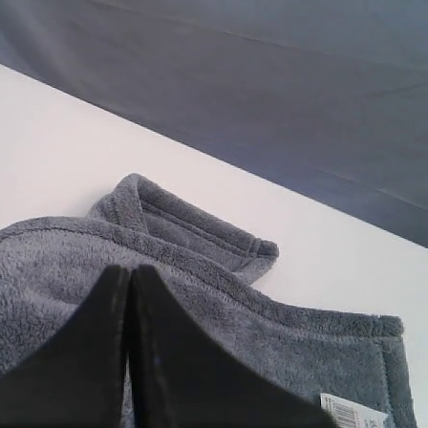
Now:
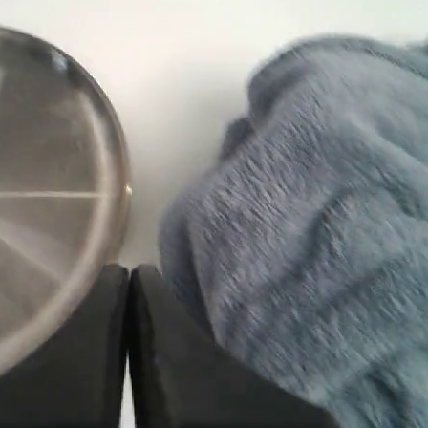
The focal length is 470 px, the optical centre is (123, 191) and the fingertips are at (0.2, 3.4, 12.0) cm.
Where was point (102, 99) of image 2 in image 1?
out of view
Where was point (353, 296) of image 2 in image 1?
out of view
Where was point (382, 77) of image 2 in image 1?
[55, 248]
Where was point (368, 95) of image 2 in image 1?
[42, 267]
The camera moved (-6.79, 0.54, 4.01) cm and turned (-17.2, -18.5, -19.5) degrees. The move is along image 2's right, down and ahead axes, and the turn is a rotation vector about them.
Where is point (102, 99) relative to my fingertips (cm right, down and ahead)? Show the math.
Match in image 1: out of view, so can't triangulate
Depth ≈ 32.7 cm
Right of the camera = (x - centre x) * depth / focal length = (102 - 123) * 32.7 / 470 = -1.5 cm
Down from the camera = (y - centre y) * depth / focal length = (99 - 191) * 32.7 / 470 = -6.4 cm
Offset = (right, down, depth) - fingertips = (-1.5, -6.4, 32.7) - (0.2, 3.4, 12.0) = (-1.7, -9.8, 20.7) cm
Would the fingertips close on that exact spot? no
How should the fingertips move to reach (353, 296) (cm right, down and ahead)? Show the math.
Match in image 1: out of view, so can't triangulate
Depth ≈ 17.1 cm
Right of the camera = (x - centre x) * depth / focal length = (353 - 123) * 17.1 / 470 = 8.4 cm
Down from the camera = (y - centre y) * depth / focal length = (296 - 191) * 17.1 / 470 = 3.8 cm
Offset = (right, down, depth) - fingertips = (8.4, 3.8, 17.1) - (0.2, 3.4, 12.0) = (8.2, 0.4, 5.1) cm
Would the fingertips close on that exact spot? no
